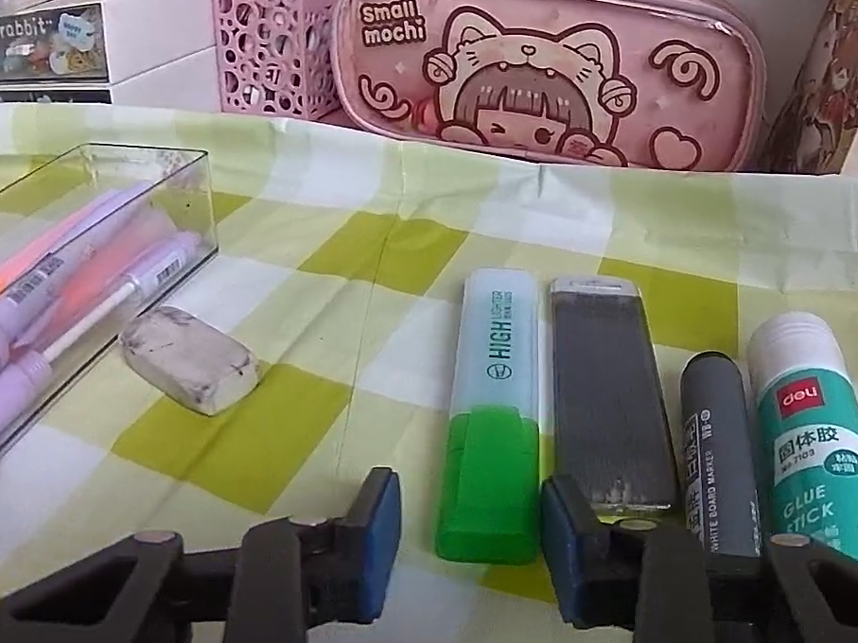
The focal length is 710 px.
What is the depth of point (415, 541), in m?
0.162
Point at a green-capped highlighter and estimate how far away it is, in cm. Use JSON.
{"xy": [492, 426], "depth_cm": 17.7}
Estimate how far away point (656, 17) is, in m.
0.299
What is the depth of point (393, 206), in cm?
31.5
